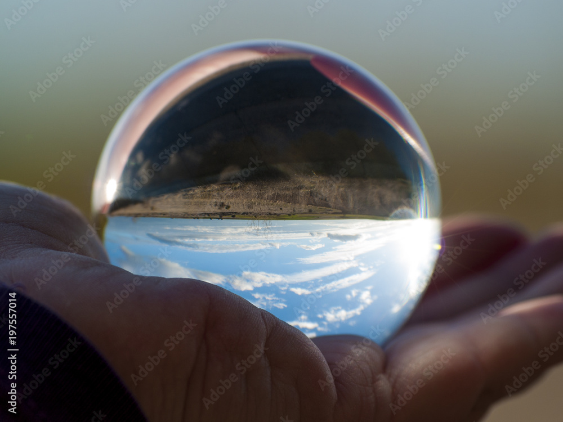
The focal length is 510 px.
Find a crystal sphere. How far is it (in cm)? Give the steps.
Location: (275, 187)
Opposite edges: (115, 130), (438, 246)
Size in pixels = √((438 − 115)² + (246 − 130)²) = 343 px
Actual size ≈ 7.9 cm
Depth = focal length × actual size / size in pixels = 510 × 7.9 / 343 = 11.7 cm
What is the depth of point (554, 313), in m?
0.134
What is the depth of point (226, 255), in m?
0.110
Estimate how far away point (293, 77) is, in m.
0.123
